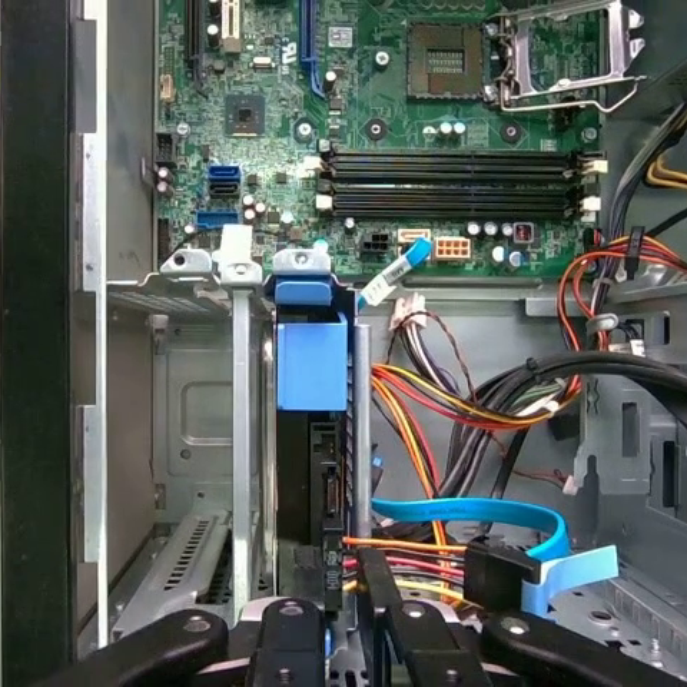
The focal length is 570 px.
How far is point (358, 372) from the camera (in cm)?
18.0
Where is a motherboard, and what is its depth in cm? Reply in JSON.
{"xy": [341, 128], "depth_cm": 30.8}
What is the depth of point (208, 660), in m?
0.095
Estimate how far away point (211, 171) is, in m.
0.302
